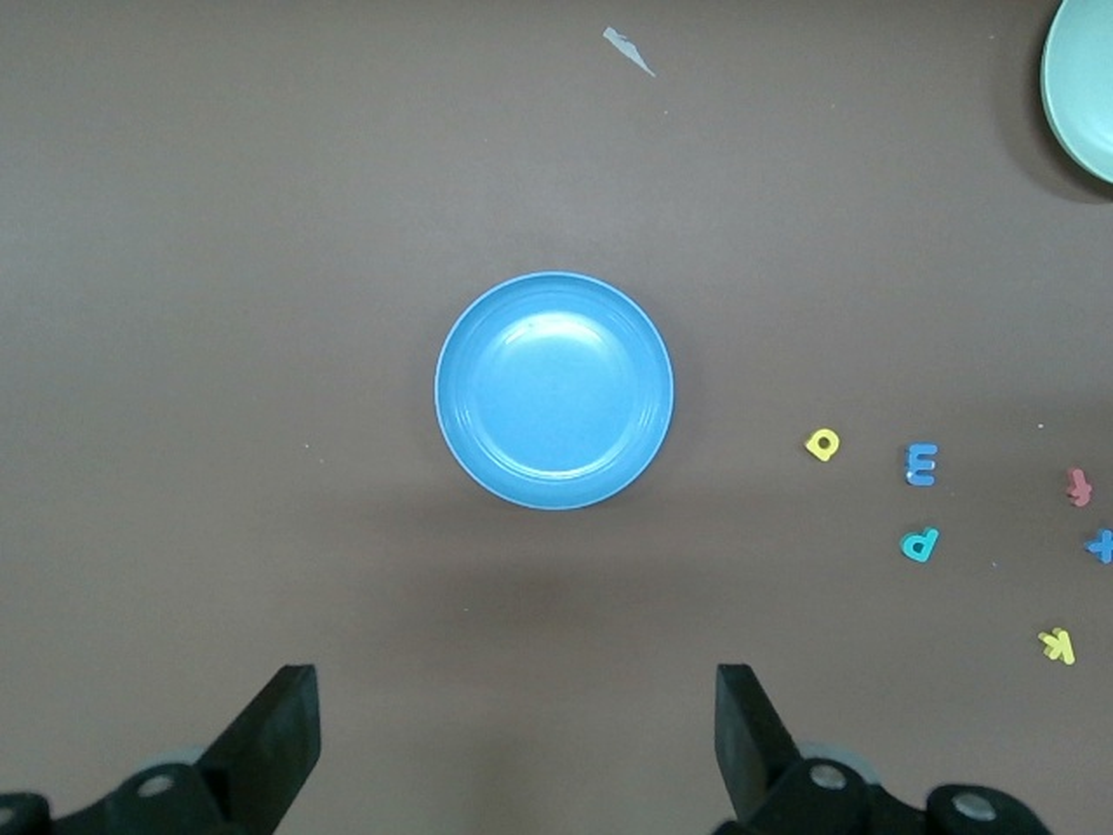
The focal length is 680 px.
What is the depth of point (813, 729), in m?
0.615
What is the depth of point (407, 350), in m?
0.580
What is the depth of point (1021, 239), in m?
0.562
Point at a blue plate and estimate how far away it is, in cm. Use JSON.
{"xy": [553, 392], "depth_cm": 57.6}
